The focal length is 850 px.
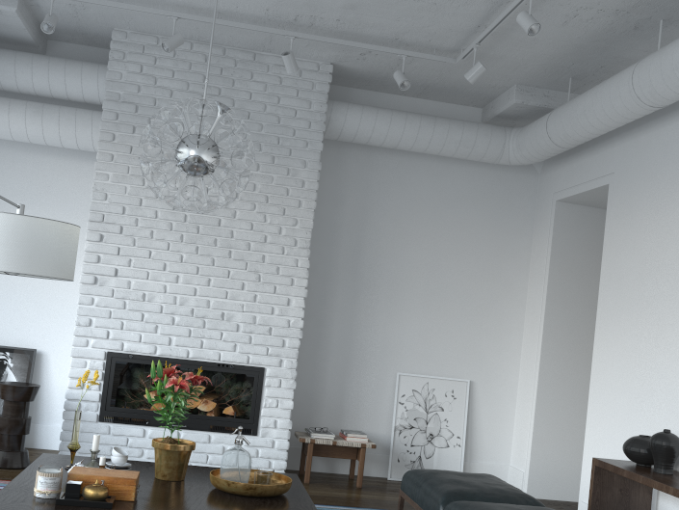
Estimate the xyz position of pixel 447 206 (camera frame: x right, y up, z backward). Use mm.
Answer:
(925, 411, -7328)

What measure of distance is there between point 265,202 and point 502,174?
86.8 inches

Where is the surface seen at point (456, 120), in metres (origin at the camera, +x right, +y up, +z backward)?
(0.95, 1.09, -6.96)

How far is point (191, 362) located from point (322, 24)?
2593 mm

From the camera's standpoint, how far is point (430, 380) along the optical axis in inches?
283

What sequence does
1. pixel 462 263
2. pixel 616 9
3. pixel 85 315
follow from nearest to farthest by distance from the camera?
pixel 616 9 < pixel 85 315 < pixel 462 263

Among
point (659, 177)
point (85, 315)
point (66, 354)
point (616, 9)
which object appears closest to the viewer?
point (616, 9)

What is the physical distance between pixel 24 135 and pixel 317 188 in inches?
87.0

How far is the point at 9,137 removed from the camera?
21.1ft

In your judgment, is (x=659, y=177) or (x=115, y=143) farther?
(x=115, y=143)

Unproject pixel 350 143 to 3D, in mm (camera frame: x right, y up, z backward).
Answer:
(90, 939, -7232)

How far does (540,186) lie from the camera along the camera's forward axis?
742 cm

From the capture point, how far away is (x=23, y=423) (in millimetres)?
5852

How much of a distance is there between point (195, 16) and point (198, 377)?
280cm

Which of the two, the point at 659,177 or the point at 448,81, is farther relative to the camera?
the point at 448,81

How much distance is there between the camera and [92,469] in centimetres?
358

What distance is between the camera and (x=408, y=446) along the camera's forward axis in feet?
23.2

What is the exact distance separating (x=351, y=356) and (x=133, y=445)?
192 cm

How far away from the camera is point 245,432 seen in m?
6.39

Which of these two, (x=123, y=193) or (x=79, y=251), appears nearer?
(x=123, y=193)

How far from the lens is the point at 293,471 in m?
6.88

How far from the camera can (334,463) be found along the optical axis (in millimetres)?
7021

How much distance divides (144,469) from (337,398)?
303 cm
